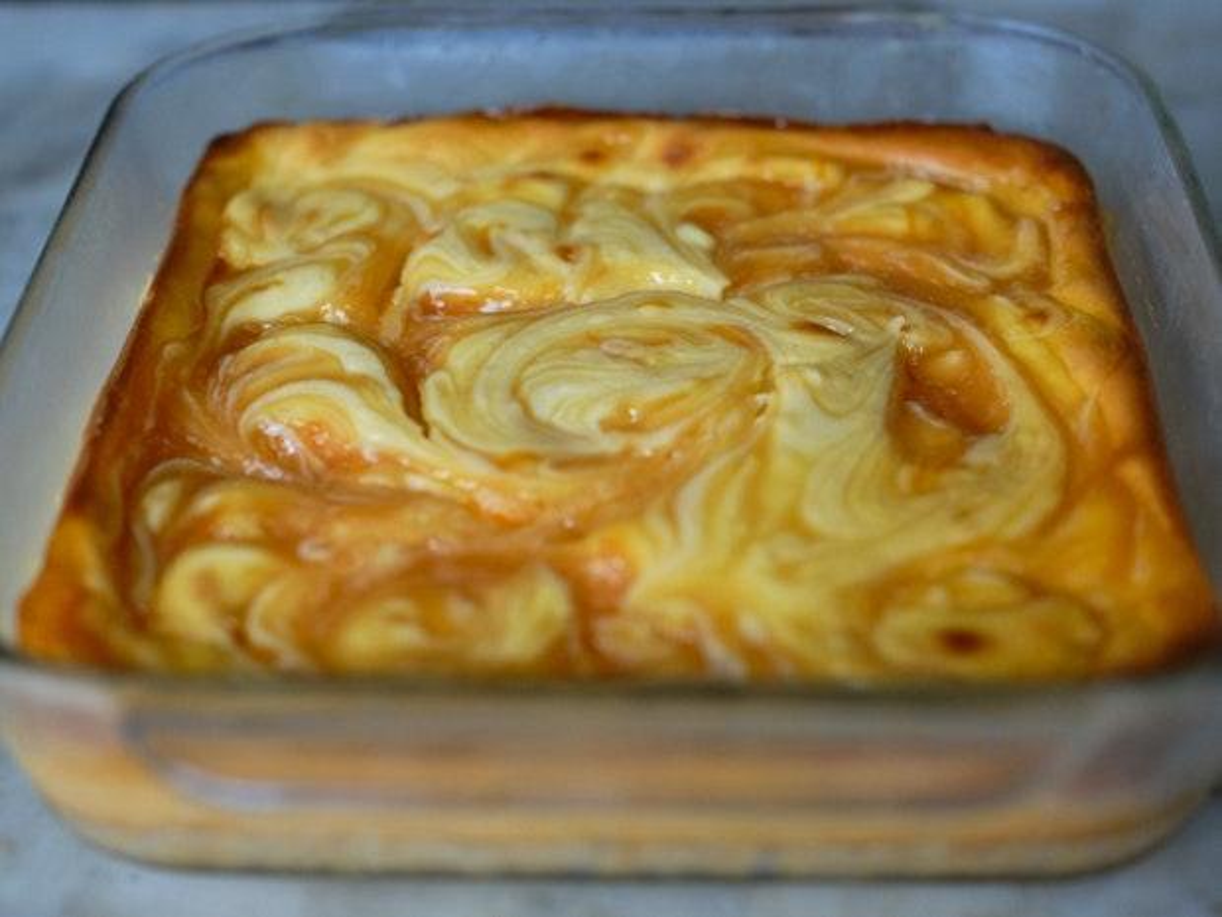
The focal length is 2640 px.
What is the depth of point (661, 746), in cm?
43.0
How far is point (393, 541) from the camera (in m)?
0.48
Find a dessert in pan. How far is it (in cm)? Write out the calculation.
Pixel: (631, 417)
Edges: (99, 417), (1144, 407)
Size in the image = sqrt((1144 - 99)^2 + (417 - 407)^2) = 1045 px
True size ≈ 20.0 cm
Distance = focal length * true size / size in the image = 2640 * 20.0 / 1045 = 50.5 cm
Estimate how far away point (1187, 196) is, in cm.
52.4
